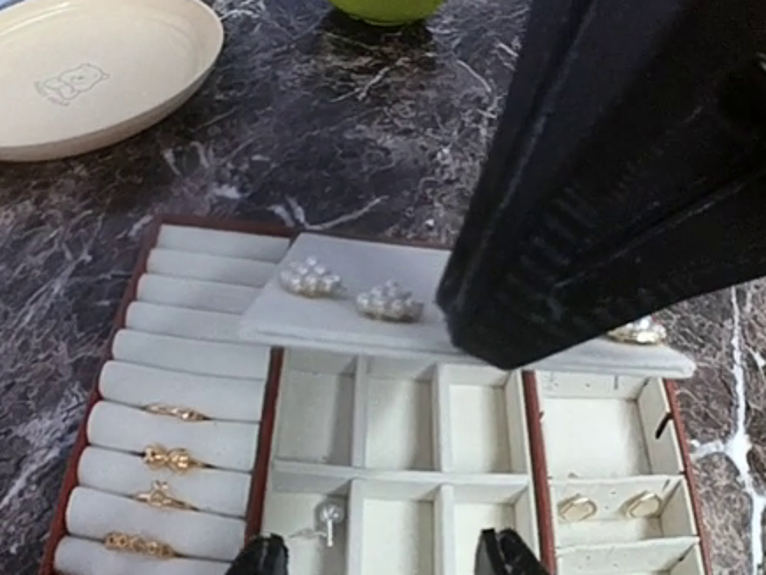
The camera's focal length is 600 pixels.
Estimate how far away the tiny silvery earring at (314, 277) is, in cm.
13.2
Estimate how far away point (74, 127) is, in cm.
31.0
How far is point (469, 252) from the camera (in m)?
0.090
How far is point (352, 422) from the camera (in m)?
0.207
